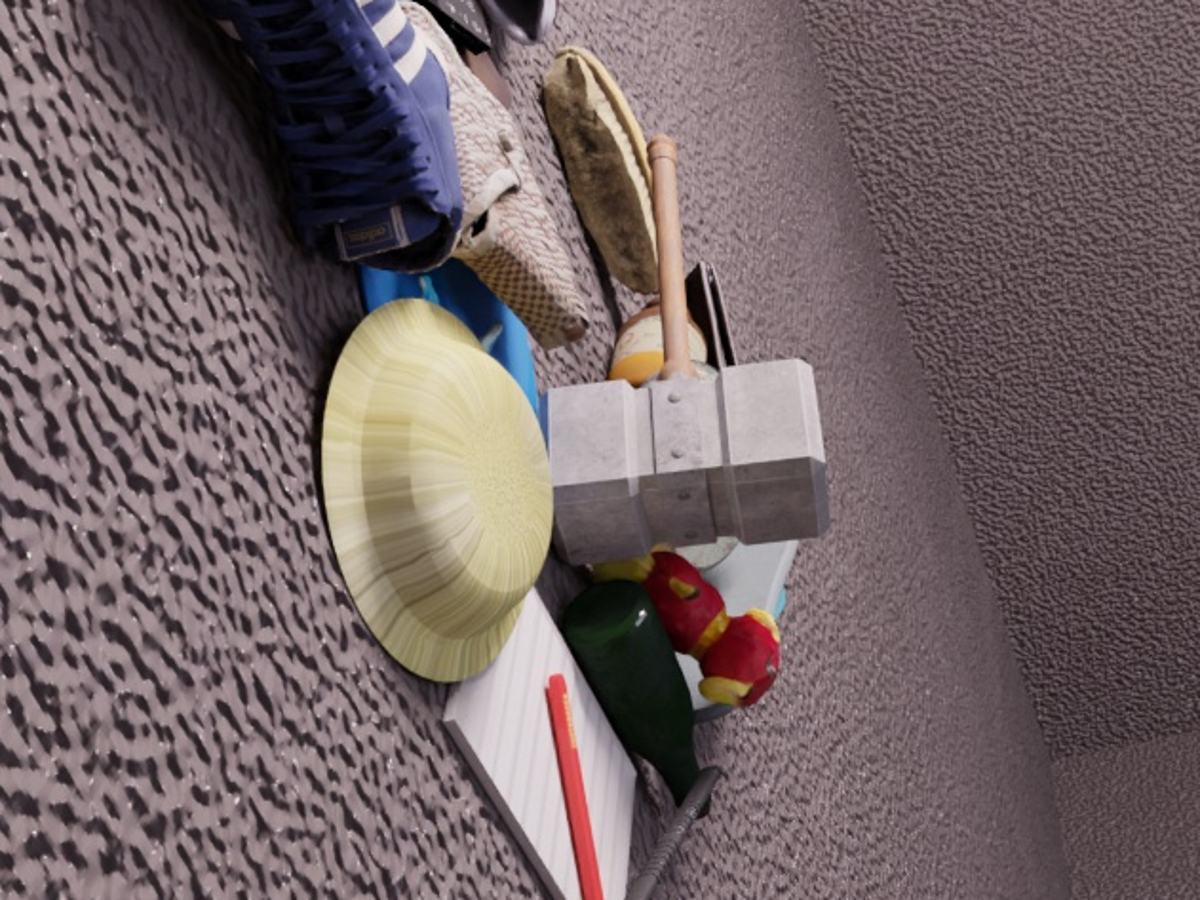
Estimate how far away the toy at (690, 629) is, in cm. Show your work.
Edges: (631, 559), (756, 703)
True span parallel to the image plane ≈ 11.7 cm
Span in pixels = √((756 − 631)² + (703 − 559)²) = 191 px
Focal length ≈ 1750 px
Depth = focal length × true span ÷ span in pixels = 1750 × 11.7 ÷ 191 = 107.2 cm
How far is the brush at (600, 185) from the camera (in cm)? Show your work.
Edges: (568, 46), (650, 294)
True span parallel to the image plane ≈ 19.3 cm
Span in pixels = √((650 − 568)² + (294 − 46)²) = 261 px
Depth = focal length × true span ÷ span in pixels = 1750 × 19.3 ÷ 261 = 129.4 cm
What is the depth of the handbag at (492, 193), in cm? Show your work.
Edges: (408, 1), (549, 347)
True span parallel to the image plane ≈ 20.4 cm
Span in pixels = √((549 − 408)² + (347 − 1)²) = 374 px
Depth = focal length × true span ÷ span in pixels = 1750 × 20.4 ÷ 374 = 95.5 cm
